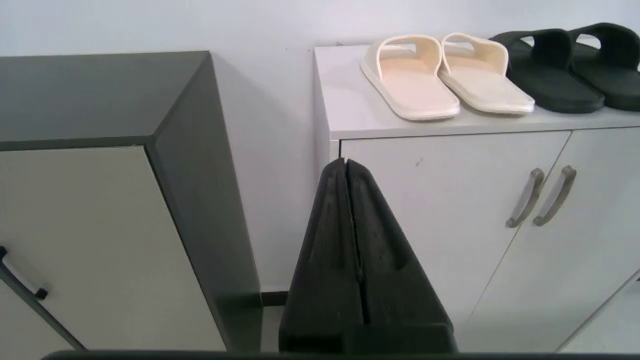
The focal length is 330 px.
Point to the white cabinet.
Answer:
(439, 220)

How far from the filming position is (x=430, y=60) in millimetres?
344
